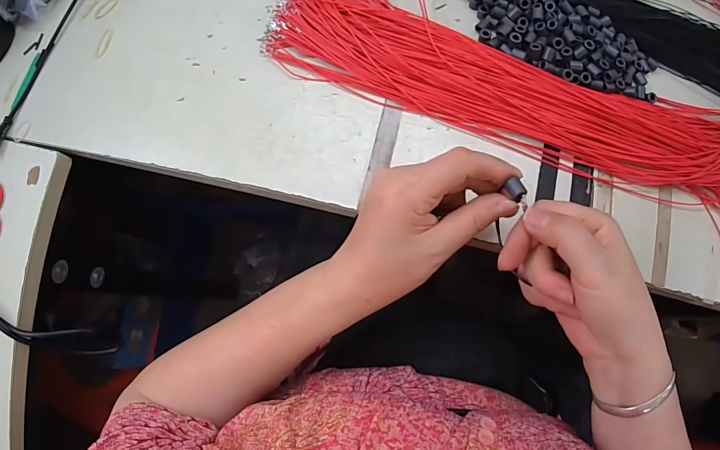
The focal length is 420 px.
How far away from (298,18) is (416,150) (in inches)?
6.26

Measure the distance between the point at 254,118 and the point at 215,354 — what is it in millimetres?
190

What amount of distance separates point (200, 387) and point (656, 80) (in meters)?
0.475

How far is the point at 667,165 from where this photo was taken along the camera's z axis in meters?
0.279

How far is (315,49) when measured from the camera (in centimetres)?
33.3

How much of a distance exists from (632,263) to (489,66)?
0.188 metres

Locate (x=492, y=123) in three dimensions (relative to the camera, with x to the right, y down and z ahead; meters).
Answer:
(0.102, -0.080, 0.310)

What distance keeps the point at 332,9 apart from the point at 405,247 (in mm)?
224

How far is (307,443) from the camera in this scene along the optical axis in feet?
0.731

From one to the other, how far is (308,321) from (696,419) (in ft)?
3.462

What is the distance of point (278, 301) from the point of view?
293 mm

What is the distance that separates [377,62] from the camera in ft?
1.051

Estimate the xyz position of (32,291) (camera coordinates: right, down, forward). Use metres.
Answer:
(-0.350, 0.066, 0.342)

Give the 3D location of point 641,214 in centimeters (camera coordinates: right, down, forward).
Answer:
(23.2, -1.1, 29.2)

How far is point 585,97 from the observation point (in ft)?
0.979

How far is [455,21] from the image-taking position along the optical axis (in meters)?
0.340

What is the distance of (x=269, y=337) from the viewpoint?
0.281 m

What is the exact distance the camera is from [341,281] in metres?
0.271
